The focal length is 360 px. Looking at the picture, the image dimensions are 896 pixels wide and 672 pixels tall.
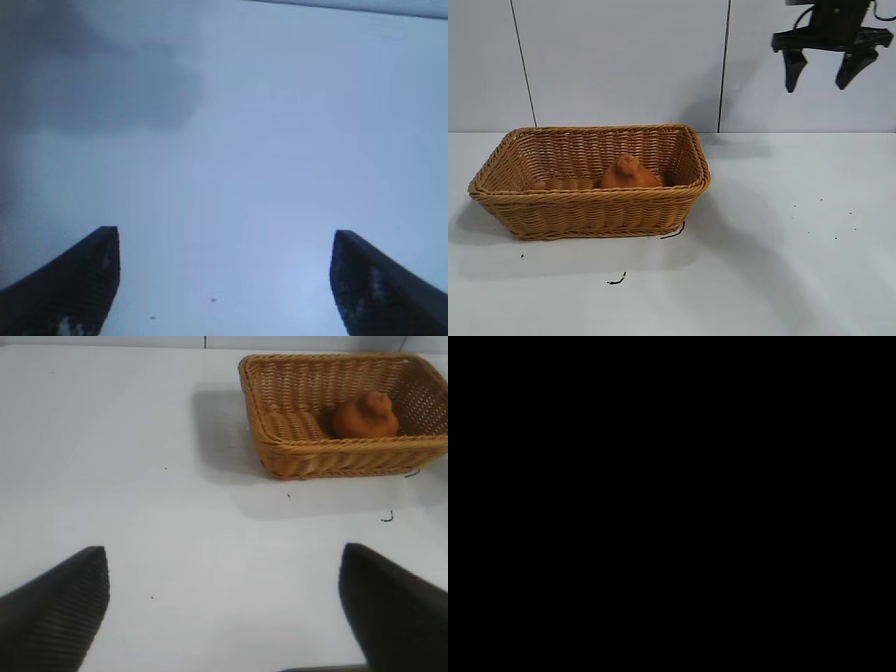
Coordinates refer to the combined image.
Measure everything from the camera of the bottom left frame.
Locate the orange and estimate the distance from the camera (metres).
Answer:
(365,416), 0.475 metres

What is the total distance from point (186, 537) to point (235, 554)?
59mm

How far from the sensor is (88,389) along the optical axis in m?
0.566

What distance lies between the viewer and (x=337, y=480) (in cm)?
48.2

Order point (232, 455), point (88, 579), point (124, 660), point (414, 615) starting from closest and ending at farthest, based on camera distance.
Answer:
1. point (414, 615)
2. point (88, 579)
3. point (124, 660)
4. point (232, 455)

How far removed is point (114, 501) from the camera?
43.6 centimetres

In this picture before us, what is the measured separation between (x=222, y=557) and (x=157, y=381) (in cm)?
34.1

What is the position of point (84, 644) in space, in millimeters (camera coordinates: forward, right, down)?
(106, -42, 44)

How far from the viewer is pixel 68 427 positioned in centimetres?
51.0

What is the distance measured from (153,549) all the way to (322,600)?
0.188m

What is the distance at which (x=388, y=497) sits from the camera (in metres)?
0.472

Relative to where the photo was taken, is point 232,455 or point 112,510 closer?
point 112,510

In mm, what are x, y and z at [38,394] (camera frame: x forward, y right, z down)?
(549, -287, -151)

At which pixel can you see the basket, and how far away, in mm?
(329, 458), 425 mm

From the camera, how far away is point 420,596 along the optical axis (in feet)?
0.272

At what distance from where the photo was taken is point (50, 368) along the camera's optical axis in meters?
0.592

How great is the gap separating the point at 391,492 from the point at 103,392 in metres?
0.447

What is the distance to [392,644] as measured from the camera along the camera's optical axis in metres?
0.091

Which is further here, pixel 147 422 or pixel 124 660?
pixel 147 422
